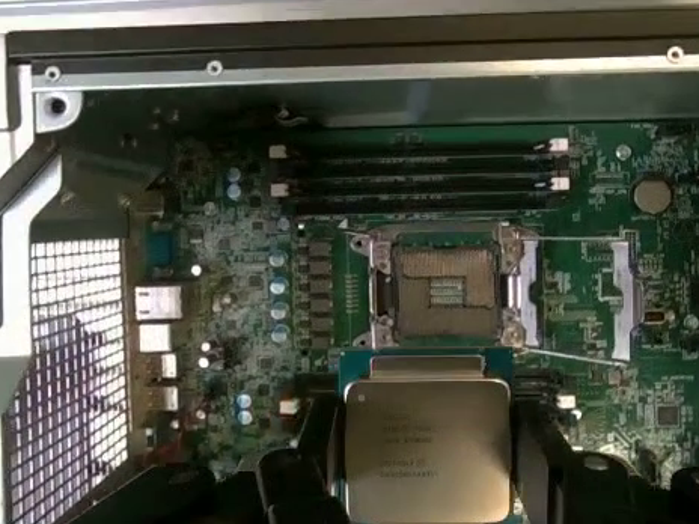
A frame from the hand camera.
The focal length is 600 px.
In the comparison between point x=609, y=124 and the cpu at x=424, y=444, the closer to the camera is the cpu at x=424, y=444.
